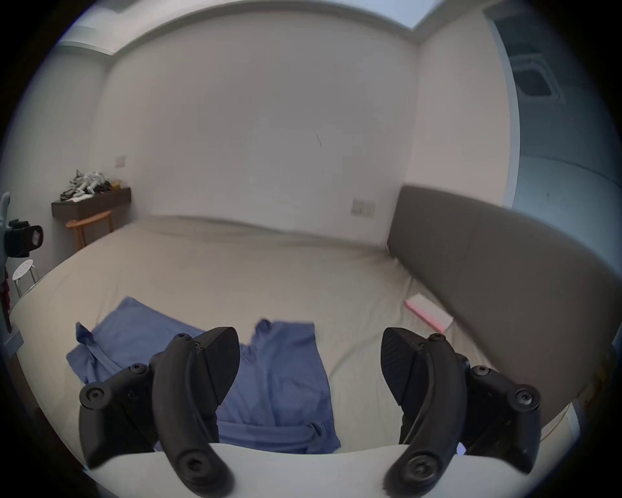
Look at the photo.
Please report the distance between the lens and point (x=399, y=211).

120.4 cm

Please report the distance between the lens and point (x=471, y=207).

58.1 cm

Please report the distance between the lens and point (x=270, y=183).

118.5 cm

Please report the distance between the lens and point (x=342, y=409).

29.4 cm

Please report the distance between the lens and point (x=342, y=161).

115.6 cm

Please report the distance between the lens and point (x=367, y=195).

125.5 cm

